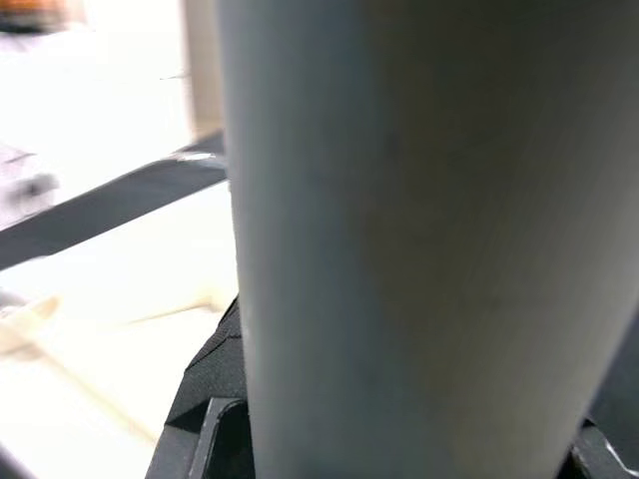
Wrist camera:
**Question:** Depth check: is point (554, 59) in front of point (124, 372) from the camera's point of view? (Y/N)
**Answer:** Y.

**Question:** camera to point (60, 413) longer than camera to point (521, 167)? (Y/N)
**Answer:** Y.

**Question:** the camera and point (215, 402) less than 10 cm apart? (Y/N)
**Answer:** Y.

